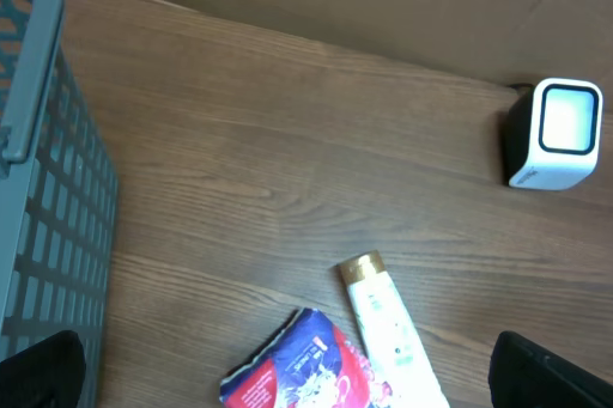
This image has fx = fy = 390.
Looking at this frame, how far are the fingertips from the grey basket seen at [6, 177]? [inches]
8 in
